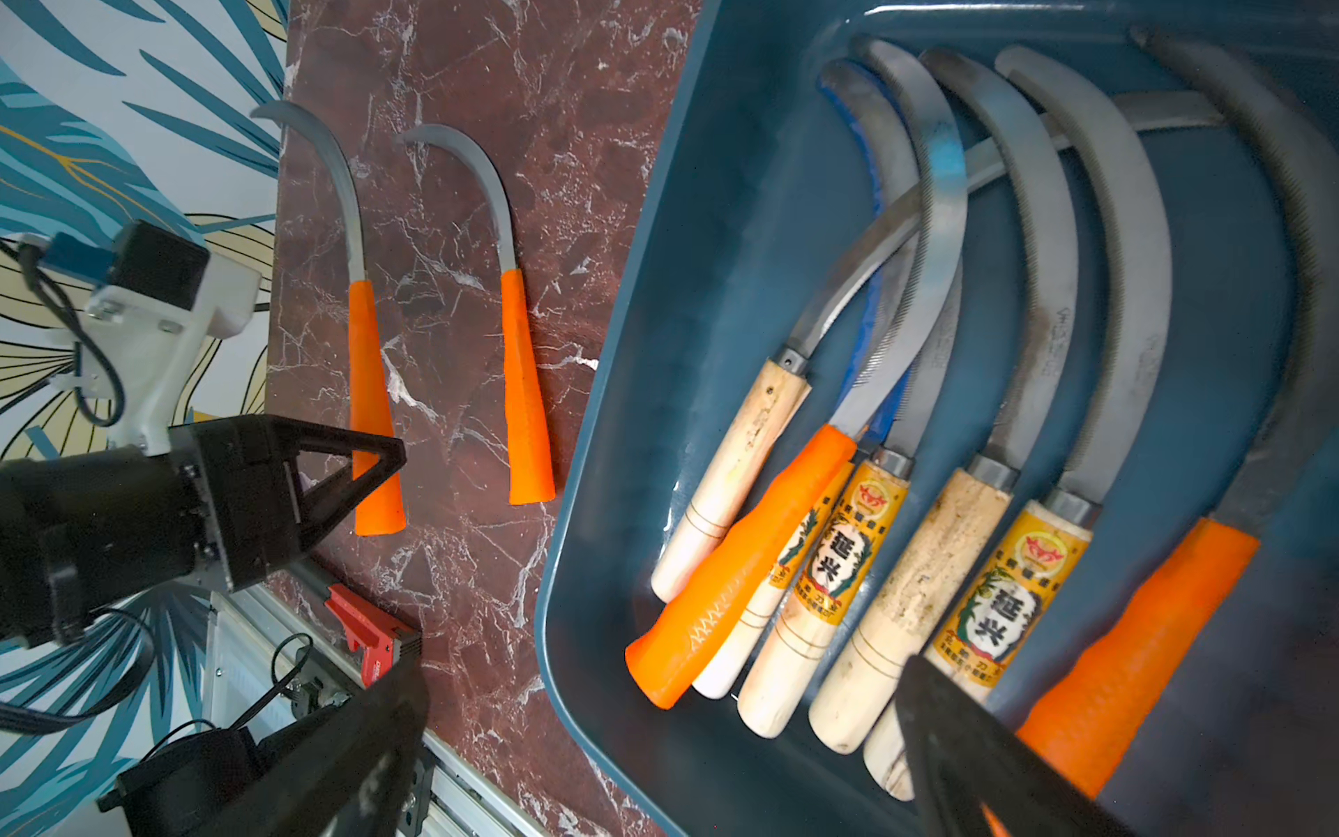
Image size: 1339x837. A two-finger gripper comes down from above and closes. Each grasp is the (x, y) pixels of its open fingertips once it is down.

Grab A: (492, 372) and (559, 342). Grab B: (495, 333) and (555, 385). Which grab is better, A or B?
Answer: A

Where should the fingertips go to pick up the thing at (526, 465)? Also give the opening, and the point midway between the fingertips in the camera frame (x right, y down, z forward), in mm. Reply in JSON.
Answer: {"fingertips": [[492, 393], [568, 379]], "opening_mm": 68, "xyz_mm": [-86, -16, 314]}

